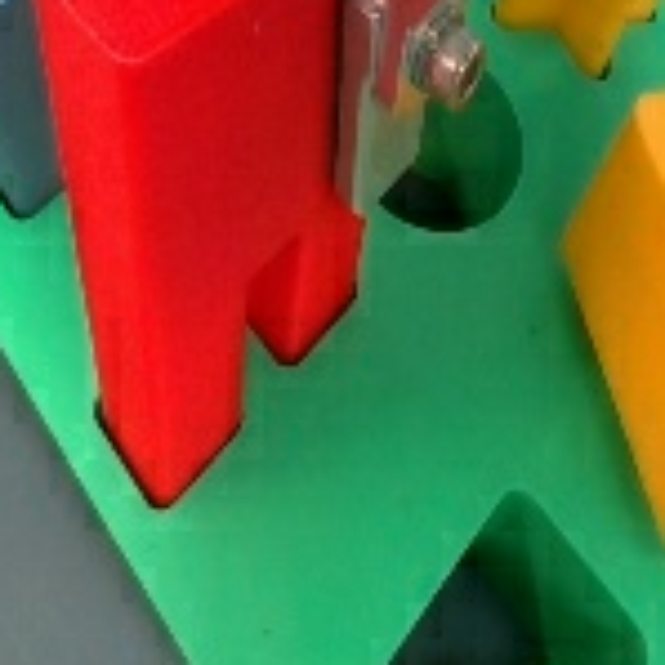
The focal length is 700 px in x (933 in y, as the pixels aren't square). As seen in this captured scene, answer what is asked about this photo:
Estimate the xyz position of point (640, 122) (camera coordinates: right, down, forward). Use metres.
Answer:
(0.063, -0.032, 0.144)

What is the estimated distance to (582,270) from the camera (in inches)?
6.71

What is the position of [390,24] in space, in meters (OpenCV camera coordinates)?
(0.010, -0.039, 0.115)

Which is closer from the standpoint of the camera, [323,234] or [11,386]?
[323,234]

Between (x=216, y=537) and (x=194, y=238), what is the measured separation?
5.8 cm

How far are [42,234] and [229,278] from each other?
0.068m

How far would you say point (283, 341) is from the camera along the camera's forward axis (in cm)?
16.7

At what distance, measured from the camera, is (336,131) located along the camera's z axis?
0.137 meters

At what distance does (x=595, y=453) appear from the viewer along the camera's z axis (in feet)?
0.567

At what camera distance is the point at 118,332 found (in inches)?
5.23

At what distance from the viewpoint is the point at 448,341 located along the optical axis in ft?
0.584

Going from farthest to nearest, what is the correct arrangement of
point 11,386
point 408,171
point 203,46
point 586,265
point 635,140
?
1. point 408,171
2. point 11,386
3. point 586,265
4. point 635,140
5. point 203,46

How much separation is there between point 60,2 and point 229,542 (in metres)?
0.094

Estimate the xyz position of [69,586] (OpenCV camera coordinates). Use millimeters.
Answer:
(-74, 53, 195)

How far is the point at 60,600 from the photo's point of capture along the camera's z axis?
0.633ft

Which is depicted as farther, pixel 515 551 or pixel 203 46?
pixel 515 551

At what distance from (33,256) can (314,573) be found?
0.091 m

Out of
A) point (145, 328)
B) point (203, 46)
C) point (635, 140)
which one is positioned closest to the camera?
point (203, 46)

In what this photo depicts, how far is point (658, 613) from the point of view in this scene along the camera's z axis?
0.162m

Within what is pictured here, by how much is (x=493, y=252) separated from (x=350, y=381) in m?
0.049

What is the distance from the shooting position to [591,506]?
6.62 inches

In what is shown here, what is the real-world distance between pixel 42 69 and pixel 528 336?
12.8cm
